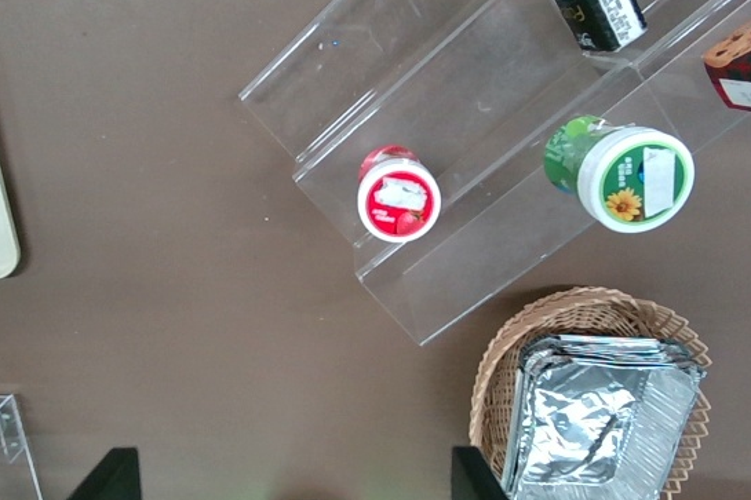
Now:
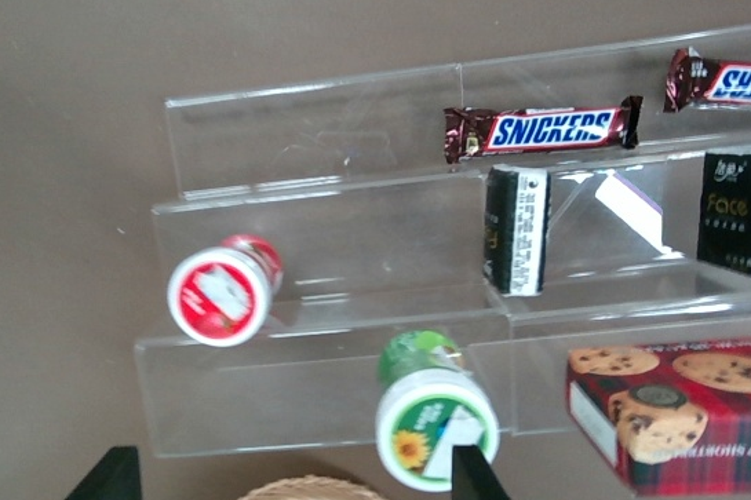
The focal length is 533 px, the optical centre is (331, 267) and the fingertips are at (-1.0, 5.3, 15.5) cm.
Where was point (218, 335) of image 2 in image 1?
[416, 228]
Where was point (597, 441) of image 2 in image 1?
out of view
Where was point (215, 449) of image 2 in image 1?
[459, 314]
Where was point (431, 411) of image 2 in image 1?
[624, 166]
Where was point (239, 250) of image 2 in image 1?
[385, 159]
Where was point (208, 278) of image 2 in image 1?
[384, 192]
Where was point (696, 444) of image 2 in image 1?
out of view
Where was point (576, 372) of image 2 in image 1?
[721, 68]
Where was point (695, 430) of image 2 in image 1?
out of view
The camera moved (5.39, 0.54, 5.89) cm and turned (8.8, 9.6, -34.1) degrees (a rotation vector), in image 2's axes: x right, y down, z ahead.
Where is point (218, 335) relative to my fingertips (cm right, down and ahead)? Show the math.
Same point in image 1: (416, 228)
Lens distortion: small
Corrected for the turn = (416, 228) rotated by (-8.8, -9.6, 34.1) degrees = (315, 334)
Parallax in x = 315 - 218 = 97 px
Pixels from centre = 315 - 331 = -16 px
Depth = (focal length × move right - pixels from centre × move ahead) / parallax = (533 × 5.39 - (-16) × 5.89) / 97 = (2872.87 - (-94.24)) / 97 = 2967.11 / 97 = 30.6 cm
Right of the camera = (x - centre x) × depth / focal length = (218 - 331) × 30.6 / 533 = -6.5 cm
Down from the camera = (y - centre y) × depth / focal length = (335 - 267) × 30.6 / 533 = 3.9 cm
Offset = (right, down, depth) - fingertips = (-6.5, 3.9, 30.6) - (-1.0, 5.3, 15.5) = (-5.5, -1.4, 15.1) cm
Between the fingers? no
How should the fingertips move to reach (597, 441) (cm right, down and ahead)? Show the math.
Same point in image 1: out of view, so can't triangulate
Depth ≈ 27.2 cm
Right of the camera ≈ 13.7 cm
Down from the camera ≈ 9.0 cm
Offset = (right, down, depth) - fingertips = (13.7, 9.0, 27.2) - (-1.0, 5.3, 15.5) = (14.7, 3.7, 11.7) cm
Between the fingers? no
